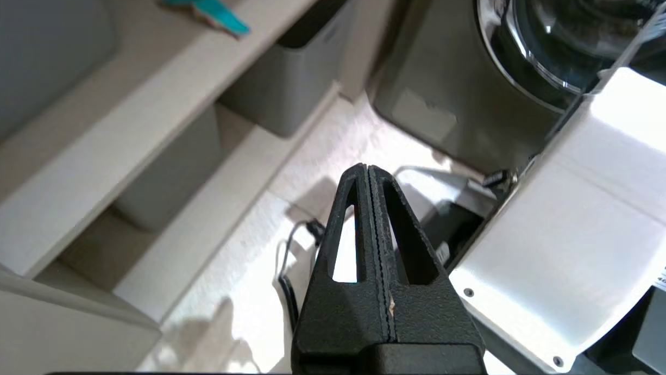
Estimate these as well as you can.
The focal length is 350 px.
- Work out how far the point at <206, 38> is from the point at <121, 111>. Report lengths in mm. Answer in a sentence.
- Going straight from the point at <206, 38> to the point at <121, 111> covers 145 millimeters.
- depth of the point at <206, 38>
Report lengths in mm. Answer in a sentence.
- The point at <206, 38> appears at a camera distance of 456 millimeters.
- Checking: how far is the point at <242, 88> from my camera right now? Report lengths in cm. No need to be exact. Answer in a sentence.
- Measured from the camera, the point at <242, 88> is 78 centimeters away.
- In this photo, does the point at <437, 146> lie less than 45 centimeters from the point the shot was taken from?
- no
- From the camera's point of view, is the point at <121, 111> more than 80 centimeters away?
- no
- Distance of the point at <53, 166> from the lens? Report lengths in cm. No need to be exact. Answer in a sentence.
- Seen from the camera, the point at <53, 166> lies at a depth of 35 centimeters.
